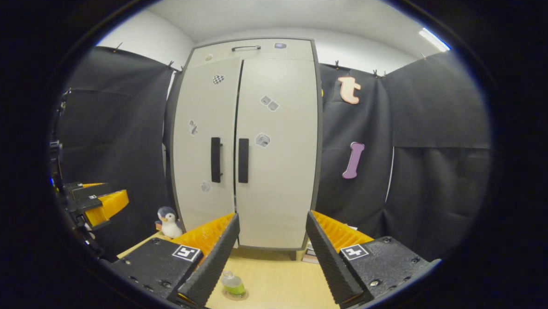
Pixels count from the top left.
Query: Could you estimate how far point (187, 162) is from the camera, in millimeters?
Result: 427
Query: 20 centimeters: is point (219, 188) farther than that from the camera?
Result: Yes
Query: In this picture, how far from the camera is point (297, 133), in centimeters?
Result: 42.9
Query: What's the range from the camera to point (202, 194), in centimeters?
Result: 42.8
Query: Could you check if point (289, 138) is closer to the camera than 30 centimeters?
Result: No
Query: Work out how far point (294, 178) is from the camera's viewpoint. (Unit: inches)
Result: 17.3
